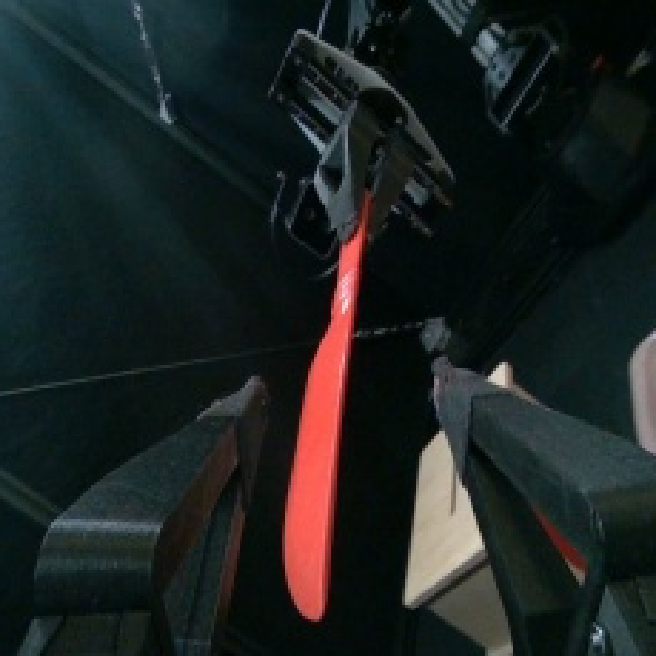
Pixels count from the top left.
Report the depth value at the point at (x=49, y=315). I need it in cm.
Approximately 61.8 cm.
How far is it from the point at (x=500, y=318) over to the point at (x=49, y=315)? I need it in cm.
My estimate is 70.5 cm.
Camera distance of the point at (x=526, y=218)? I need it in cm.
Roughly 83.6 cm.
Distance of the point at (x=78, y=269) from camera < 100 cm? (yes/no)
yes
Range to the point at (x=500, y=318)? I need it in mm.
Depth: 777 mm.
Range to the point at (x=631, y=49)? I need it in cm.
The point at (x=631, y=49) sits about 66.8 cm away.
